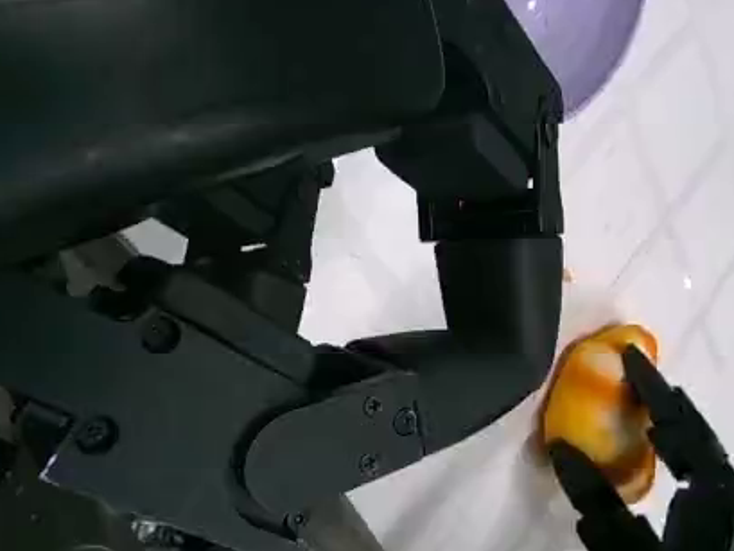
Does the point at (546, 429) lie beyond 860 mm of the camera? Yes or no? no
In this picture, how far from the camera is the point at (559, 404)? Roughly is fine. 378 mm
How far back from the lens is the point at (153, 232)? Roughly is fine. 253 mm
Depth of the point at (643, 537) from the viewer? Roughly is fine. 341 mm
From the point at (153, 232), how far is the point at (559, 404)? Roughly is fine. 233 mm
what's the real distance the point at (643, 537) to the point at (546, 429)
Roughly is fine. 76 mm
